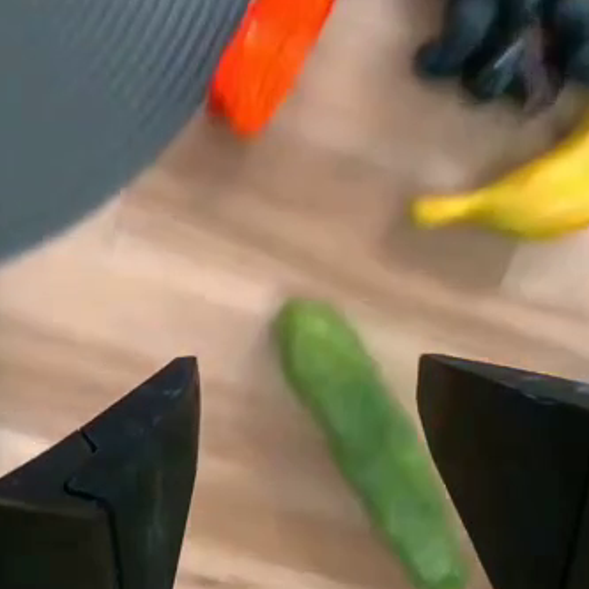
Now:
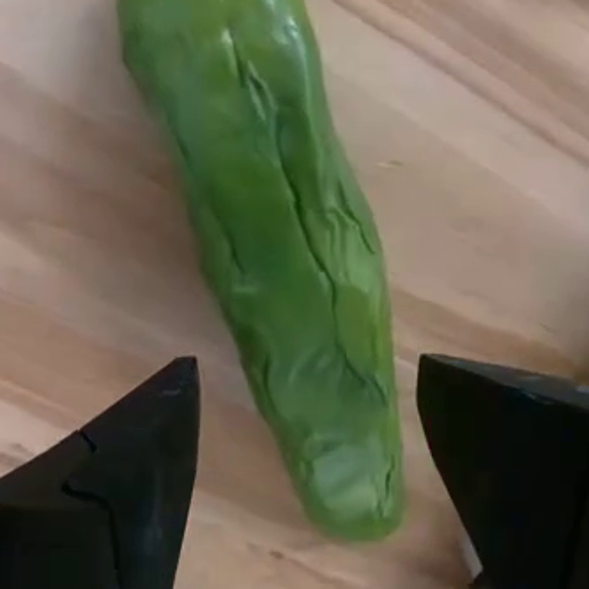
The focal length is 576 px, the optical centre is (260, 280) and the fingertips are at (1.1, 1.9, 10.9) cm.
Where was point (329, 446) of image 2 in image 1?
[423, 545]
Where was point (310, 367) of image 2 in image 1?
[399, 502]
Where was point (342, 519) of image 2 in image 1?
[433, 583]
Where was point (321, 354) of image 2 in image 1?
[404, 495]
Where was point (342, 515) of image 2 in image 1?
[433, 581]
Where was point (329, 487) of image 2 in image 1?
[423, 566]
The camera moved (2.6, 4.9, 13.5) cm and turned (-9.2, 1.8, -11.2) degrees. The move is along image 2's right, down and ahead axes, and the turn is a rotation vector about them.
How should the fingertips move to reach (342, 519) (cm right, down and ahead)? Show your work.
In image 1: (433, 583)
Lens distortion: small, but there's too little parallax to triangulate reliably
Estimated depth ≈ 14.0 cm
Right of the camera = (x − centre x) × depth ÷ focal length = (342 − 260) × 14.0 ÷ 576 = 2.0 cm
Down from the camera = (y − centre y) × depth ÷ focal length = (519 − 280) × 14.0 ÷ 576 = 5.8 cm
Offset = (right, down, depth) − fingertips = (2.0, 5.8, 14.0) − (1.1, 1.9, 10.9) = (0.9, 3.9, 3.1) cm
If I closed now, would that point be between the fingertips? no
